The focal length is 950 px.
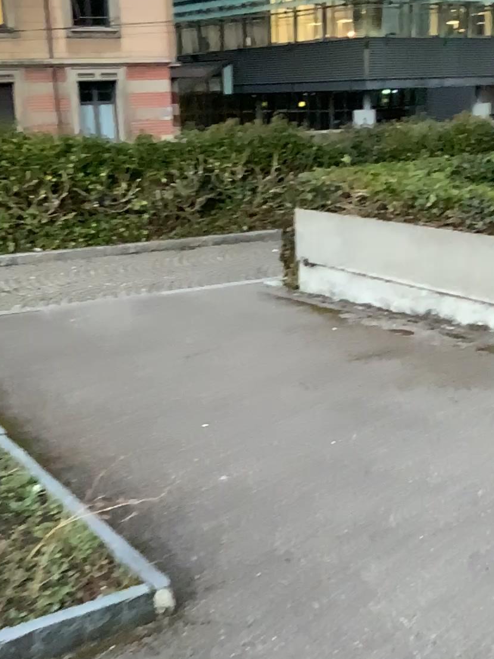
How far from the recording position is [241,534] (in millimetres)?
3214

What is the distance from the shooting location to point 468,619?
258cm

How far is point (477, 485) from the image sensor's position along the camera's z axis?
349cm

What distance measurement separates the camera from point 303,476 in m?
3.69

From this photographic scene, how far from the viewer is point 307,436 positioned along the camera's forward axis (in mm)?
4137

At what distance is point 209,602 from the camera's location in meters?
2.76

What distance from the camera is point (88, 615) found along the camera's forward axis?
254cm

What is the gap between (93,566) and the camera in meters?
2.93

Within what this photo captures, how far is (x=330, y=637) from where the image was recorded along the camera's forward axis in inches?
99.4
